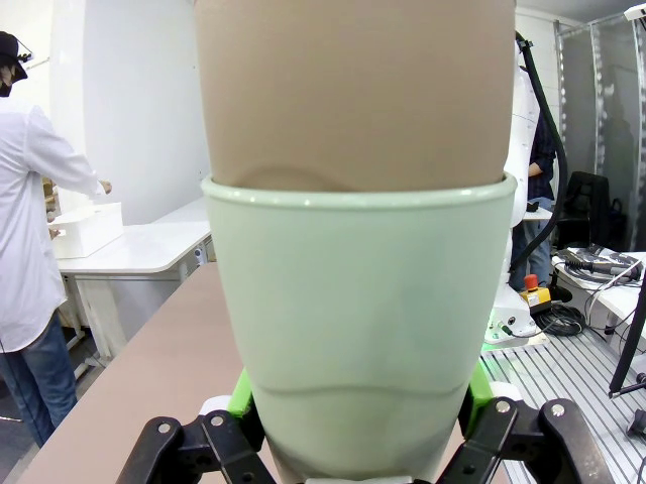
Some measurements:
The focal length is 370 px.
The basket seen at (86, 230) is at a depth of 119.9 cm.
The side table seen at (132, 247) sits 128.9 cm from the camera.
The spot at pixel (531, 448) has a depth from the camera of 8.0 cm.
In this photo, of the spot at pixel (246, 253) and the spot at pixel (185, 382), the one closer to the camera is the spot at pixel (246, 253).
